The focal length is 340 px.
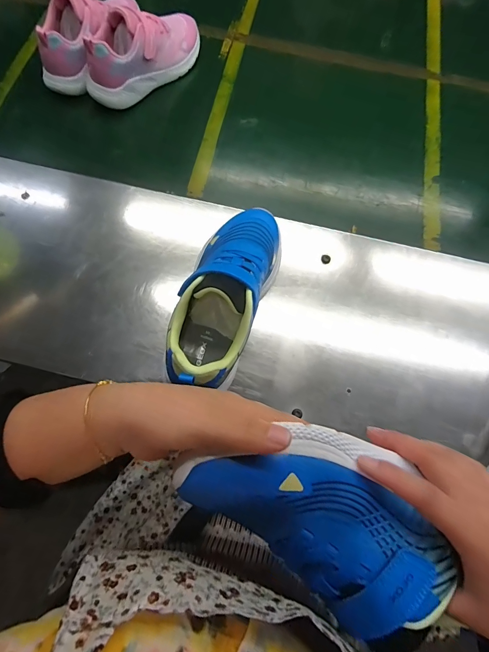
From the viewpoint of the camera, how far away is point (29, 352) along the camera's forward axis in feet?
1.24

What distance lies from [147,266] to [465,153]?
858 mm

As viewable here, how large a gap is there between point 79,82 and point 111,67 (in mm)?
78

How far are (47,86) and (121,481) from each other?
1.949 feet

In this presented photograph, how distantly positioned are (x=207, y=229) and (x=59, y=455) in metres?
0.30

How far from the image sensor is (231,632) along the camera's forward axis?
0.23 m

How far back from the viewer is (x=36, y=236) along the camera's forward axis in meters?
0.42

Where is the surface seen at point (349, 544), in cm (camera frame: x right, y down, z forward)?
(6.5, 13.5, 22.9)

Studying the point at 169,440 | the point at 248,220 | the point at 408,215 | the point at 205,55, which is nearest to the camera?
the point at 169,440

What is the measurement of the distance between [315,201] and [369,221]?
0.280 feet

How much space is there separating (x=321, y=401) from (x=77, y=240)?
366 mm

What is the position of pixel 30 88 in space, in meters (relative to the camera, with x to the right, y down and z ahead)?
(-0.351, -0.392, 0.510)

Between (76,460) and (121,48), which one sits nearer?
(76,460)

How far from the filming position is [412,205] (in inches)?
19.80

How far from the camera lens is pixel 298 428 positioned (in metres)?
0.23

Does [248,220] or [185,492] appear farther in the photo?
[248,220]

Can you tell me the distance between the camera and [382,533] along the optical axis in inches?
9.22

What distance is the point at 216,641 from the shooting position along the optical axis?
0.716 feet

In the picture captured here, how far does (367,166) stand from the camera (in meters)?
0.52

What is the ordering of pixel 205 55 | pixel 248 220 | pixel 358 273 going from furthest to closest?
pixel 205 55
pixel 358 273
pixel 248 220

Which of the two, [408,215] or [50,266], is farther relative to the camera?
[408,215]

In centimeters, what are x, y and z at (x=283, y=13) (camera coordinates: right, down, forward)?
(11.6, -93.3, 93.4)

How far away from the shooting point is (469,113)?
80.0cm
